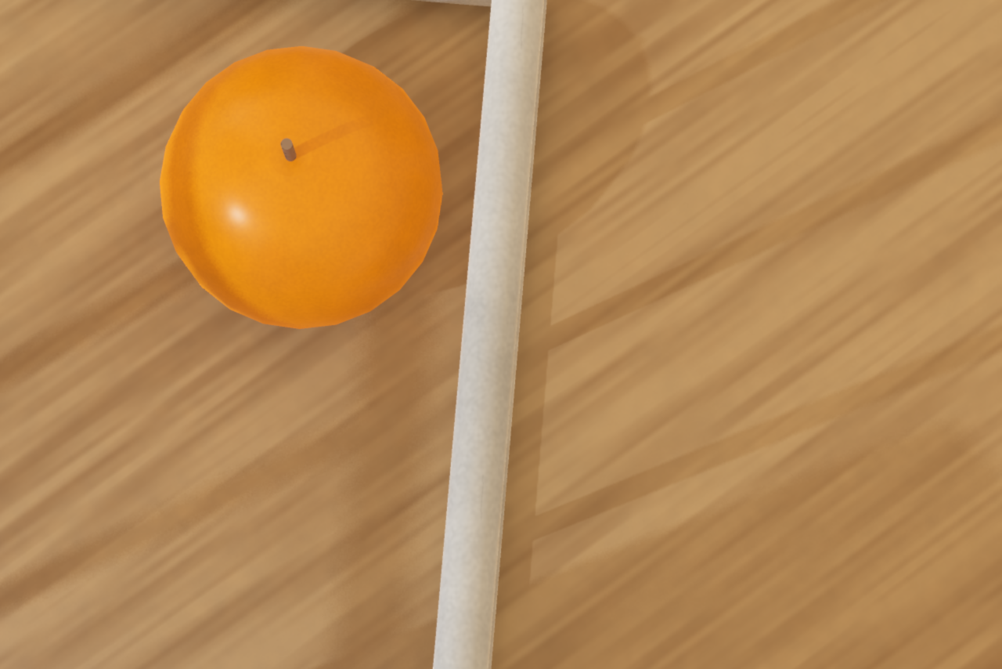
Query: What's farther from the viewpoint: the spot at (229, 161) or the spot at (463, 432)?
Result: The spot at (229, 161).
Query: So how far away from us is the spot at (392, 602) in this picture? Report lengths in millimeters. Roughly is fine.
Result: Approximately 529 mm.
Query: How far does the spot at (392, 602) sit from the spot at (470, 370)? Report lengths in millimeters. Roughly is fine.
Result: Approximately 213 mm.
Query: Find the depth of the spot at (185, 163). Report lengths in millimeters. Roughly is fine.
Result: Approximately 494 mm.
Query: camera to the spot at (470, 370) distance pls
Report lengths in millimeters. Roughly is fine.
Result: Approximately 325 mm.
Query: Please tell me the depth of the spot at (450, 363) as seen from the camera. Report lengths in millimeters. Roughly is fine.
Result: Approximately 538 mm.
